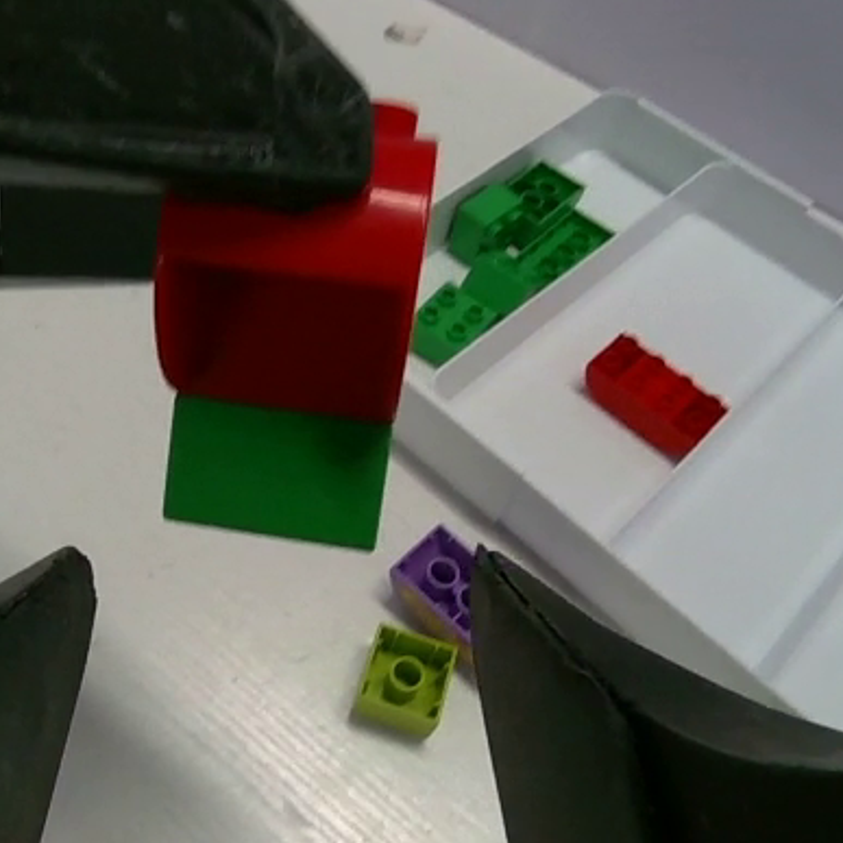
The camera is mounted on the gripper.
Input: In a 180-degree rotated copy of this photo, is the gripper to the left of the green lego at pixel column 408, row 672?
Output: No
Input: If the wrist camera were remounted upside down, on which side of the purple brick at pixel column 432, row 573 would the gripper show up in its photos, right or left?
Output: Right
